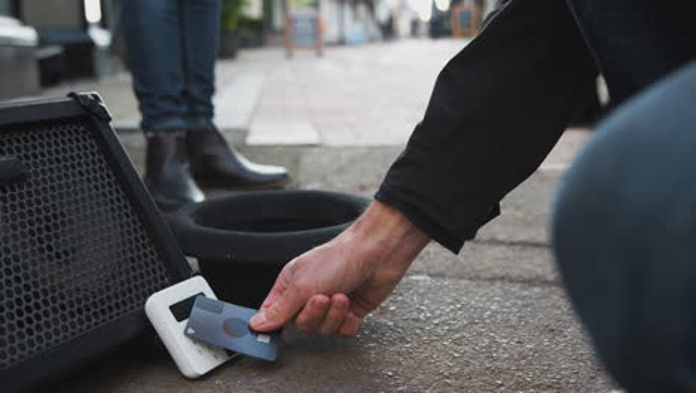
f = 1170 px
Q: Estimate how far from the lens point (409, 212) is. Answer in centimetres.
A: 95.3cm
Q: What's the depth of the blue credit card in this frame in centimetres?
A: 101.1cm
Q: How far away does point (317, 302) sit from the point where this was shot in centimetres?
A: 98.4cm
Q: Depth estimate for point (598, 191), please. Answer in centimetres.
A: 63.8cm
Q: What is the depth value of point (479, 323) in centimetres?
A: 116.4cm
